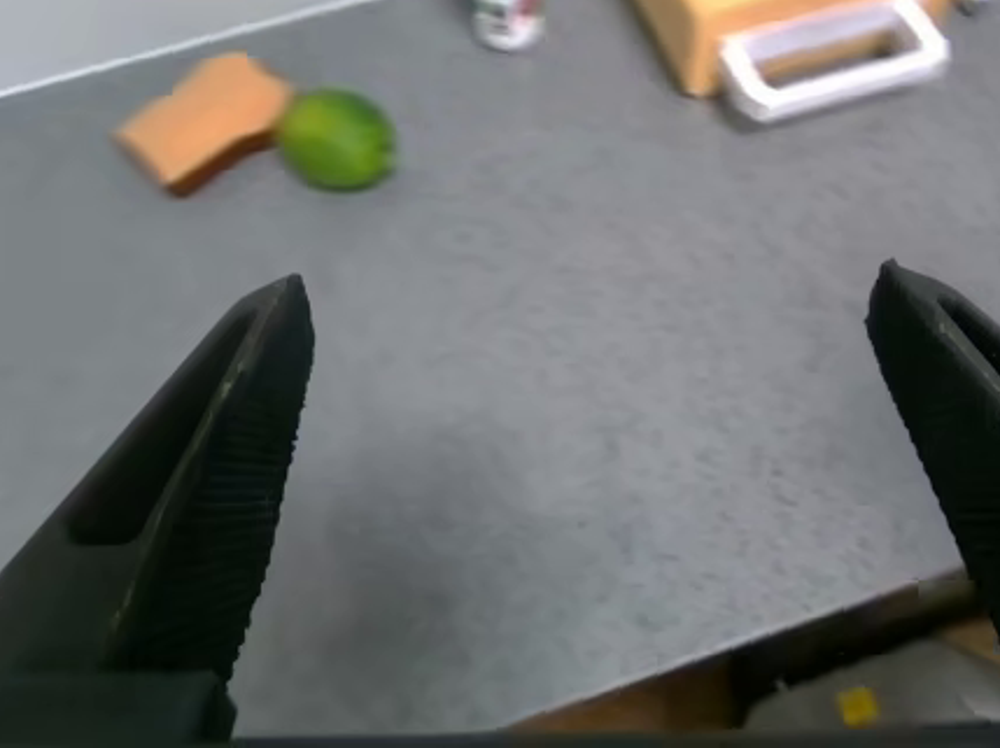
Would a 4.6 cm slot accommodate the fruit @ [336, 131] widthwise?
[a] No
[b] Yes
a
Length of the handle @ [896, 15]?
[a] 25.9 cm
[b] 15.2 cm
b
